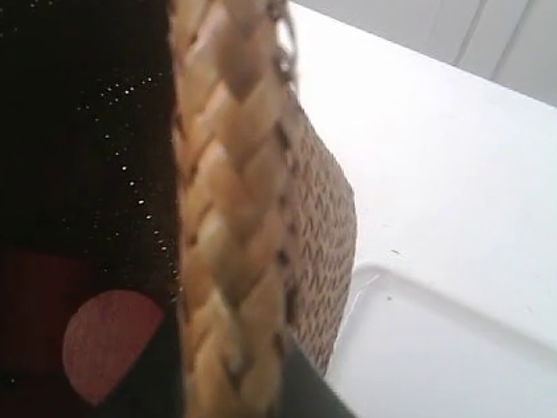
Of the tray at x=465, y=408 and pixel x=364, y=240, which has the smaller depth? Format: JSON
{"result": "tray at x=465, y=408"}
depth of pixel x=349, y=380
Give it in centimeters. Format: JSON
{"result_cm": 46.6}
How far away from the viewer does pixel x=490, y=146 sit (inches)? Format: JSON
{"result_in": 25.0}
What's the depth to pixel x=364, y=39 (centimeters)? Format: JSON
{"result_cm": 72.1}
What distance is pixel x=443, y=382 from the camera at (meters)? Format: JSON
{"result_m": 0.476}
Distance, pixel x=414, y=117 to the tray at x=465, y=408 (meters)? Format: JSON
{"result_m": 0.290}
